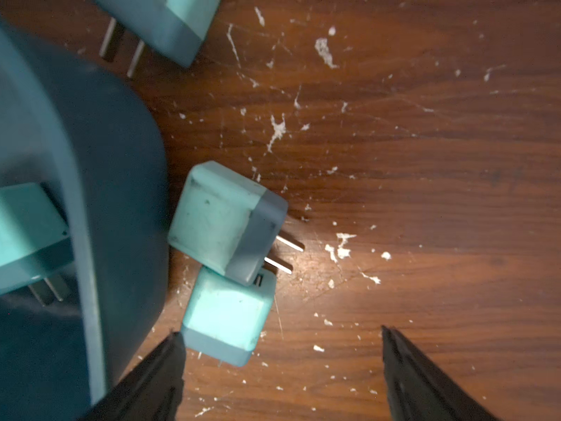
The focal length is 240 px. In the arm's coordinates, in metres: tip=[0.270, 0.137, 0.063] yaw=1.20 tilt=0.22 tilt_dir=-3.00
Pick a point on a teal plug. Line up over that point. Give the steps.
Teal plug: pixel (228, 309)
Going straight down, the gripper lands at: (287, 278)
Offset right in the picture ≈ -0.028 m
Offset up in the picture ≈ -0.001 m
Picture right, in the arm's axes = (cos(yaw), sin(yaw)) = (cos(1.20), sin(1.20)) = (0.362, 0.932)
Picture up, in the arm's axes = (-sin(yaw), cos(yaw)) = (-0.932, 0.362)
Move = offset right · picture right + offset up · picture up = -0.028 · (0.362, 0.932) + (-0.001) · (-0.932, 0.362) = (-0.009, -0.026) m
Goal = tip + move = (0.270, 0.137) + (-0.009, -0.026) = (0.261, 0.111) m
Length of the move = √((-0.009)² + (-0.026)²) = 0.028 m
Lined up before the move (within 0.02 m)? 0.028 ≥ 0.02, so no
